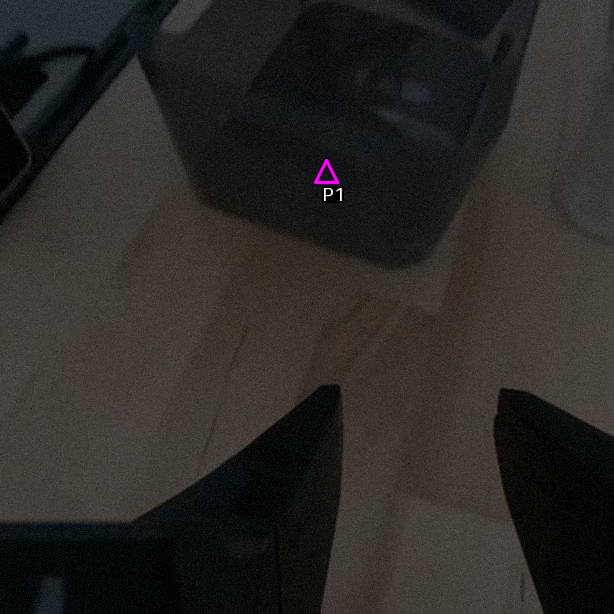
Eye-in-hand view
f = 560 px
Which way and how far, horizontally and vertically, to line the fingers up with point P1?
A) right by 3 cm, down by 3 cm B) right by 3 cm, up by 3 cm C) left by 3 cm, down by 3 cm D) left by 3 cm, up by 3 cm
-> D) left by 3 cm, up by 3 cm
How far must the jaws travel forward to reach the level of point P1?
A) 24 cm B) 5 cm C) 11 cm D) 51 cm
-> C) 11 cm
